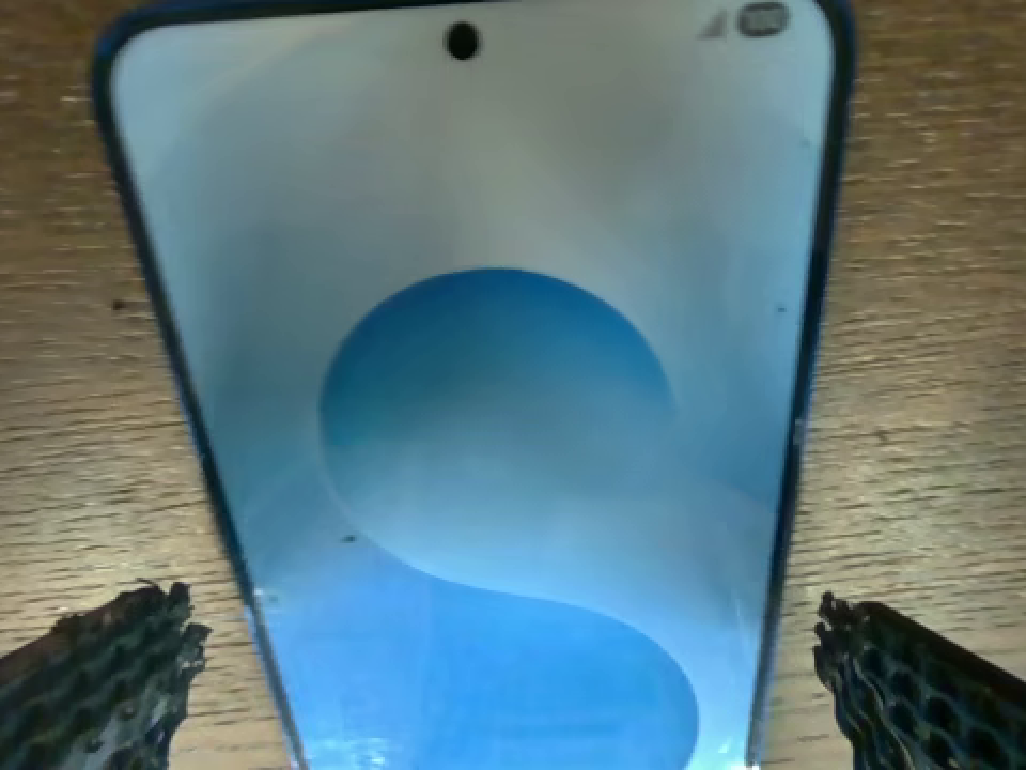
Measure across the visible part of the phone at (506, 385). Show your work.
True size ≈ 8.4 cm
Endpoints: (180, 385), (809, 385)
Size in the image = 809 - 180 = 629 px
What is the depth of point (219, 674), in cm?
11.7
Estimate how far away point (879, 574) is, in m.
0.108
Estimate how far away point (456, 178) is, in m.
0.081
